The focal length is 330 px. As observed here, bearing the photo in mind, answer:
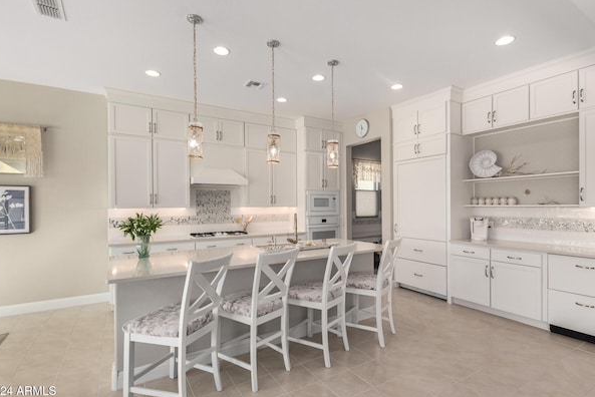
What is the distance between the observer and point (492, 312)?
3758 millimetres

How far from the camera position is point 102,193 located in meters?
4.49

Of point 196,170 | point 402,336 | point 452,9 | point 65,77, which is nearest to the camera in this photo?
point 452,9

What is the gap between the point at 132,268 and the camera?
2.39 meters

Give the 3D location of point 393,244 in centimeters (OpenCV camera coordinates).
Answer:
(91, 43, 305)

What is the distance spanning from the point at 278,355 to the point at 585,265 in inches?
116

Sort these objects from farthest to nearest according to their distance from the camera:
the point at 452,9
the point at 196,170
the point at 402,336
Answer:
1. the point at 196,170
2. the point at 402,336
3. the point at 452,9

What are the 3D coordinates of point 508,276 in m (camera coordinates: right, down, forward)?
(2.33, 0.86, 3.55)

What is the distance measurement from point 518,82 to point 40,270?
20.3 feet

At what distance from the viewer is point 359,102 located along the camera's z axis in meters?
4.79

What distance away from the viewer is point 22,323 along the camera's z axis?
3.73m

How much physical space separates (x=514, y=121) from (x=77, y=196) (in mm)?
5528

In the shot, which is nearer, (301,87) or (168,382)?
(168,382)

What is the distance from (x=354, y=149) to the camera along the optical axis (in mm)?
6573

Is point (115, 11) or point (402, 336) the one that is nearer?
point (115, 11)

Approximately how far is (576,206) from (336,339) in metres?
2.84

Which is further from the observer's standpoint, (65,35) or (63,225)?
(63,225)

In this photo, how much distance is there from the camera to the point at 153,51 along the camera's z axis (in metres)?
3.15

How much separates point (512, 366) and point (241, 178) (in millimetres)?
3935

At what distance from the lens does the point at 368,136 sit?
17.7 ft

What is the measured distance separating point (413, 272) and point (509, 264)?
4.37 feet

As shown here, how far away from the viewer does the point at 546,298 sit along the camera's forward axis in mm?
3237

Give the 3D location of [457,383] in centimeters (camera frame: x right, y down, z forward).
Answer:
(117, 135, 236)
